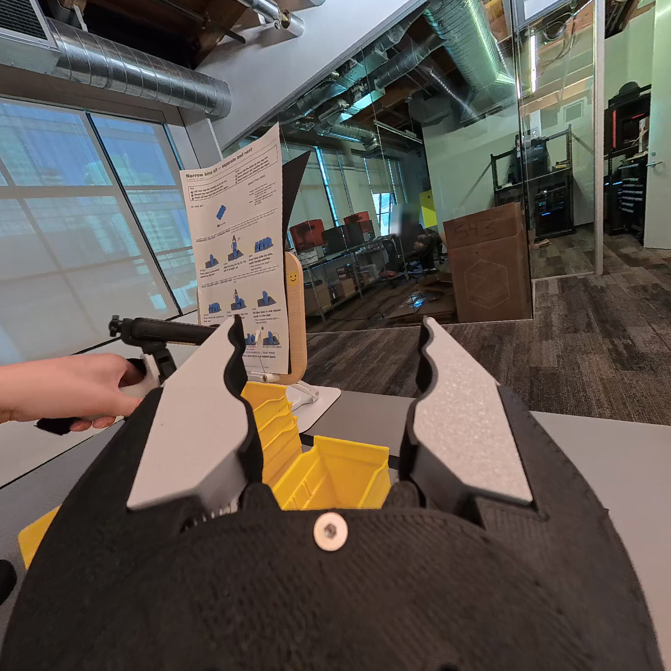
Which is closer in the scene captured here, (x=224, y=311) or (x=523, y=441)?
(x=523, y=441)

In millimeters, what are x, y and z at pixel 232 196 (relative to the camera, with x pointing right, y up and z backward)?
(-207, 280, -567)

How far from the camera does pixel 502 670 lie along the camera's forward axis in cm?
3.7

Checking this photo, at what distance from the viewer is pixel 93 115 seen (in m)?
2.669

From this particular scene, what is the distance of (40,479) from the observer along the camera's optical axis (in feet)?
2.166

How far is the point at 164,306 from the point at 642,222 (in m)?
5.760

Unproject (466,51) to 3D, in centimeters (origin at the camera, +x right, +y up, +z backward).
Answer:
(163.9, 355.1, -352.1)

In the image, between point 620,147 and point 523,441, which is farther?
point 620,147

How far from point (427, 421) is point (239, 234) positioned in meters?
0.570

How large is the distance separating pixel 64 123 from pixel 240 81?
162.9 cm

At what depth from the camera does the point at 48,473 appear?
678 millimetres

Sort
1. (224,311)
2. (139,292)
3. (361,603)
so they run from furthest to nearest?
(139,292) → (224,311) → (361,603)

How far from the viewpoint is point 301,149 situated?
16.220 ft

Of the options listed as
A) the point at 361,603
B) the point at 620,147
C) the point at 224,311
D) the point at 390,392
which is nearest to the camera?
the point at 361,603

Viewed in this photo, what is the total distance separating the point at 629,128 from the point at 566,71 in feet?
3.836

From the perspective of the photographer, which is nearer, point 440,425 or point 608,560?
point 608,560

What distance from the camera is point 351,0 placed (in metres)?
2.081

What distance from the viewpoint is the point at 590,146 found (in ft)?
15.223

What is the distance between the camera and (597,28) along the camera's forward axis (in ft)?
7.806

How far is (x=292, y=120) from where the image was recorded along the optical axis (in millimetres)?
3626

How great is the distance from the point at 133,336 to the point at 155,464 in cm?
29.9

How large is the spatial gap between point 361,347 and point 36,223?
2.986m

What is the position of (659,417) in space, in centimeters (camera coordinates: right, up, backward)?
(136.5, -34.2, -118.9)
